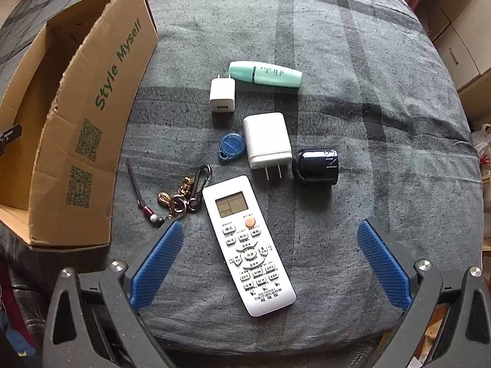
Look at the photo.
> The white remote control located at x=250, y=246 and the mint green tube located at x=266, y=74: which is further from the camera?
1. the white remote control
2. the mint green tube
2
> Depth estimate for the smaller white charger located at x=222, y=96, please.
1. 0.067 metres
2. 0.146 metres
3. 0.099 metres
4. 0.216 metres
4
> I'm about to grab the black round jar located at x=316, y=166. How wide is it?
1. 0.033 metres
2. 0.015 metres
1
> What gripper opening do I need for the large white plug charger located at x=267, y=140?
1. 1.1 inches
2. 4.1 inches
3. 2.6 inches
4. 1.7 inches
4
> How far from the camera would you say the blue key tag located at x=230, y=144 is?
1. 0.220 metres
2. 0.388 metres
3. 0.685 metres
1
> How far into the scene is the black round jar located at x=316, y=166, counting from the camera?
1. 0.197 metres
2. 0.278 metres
1
